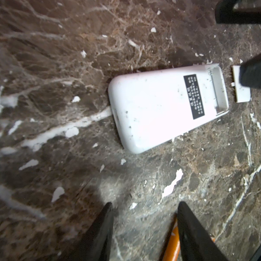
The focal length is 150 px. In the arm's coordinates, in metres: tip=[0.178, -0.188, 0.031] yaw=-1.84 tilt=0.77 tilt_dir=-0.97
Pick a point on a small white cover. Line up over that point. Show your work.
Small white cover: pixel (243, 95)
Spot straight below the gripper: (127, 199)
Offset right in the picture ≈ 0.175 m
Offset up in the picture ≈ 0.101 m
Picture right, in the arm's axes = (cos(yaw), sin(yaw)) = (cos(-1.84), sin(-1.84)) = (-0.266, -0.964)
Picture up, in the arm's axes = (-sin(yaw), cos(yaw)) = (0.964, -0.266)
Move = offset right × picture right + offset up × picture up = 0.175 × (-0.266, -0.964) + 0.101 × (0.964, -0.266) = (0.051, -0.196) m
Target = tip + move = (0.178, -0.188) + (0.051, -0.196) = (0.229, -0.384) m
Length of the move = √(0.051² + (-0.196)²) = 0.203 m
Already lined up (within 0.02 m)? 0.203 ≥ 0.02, so no
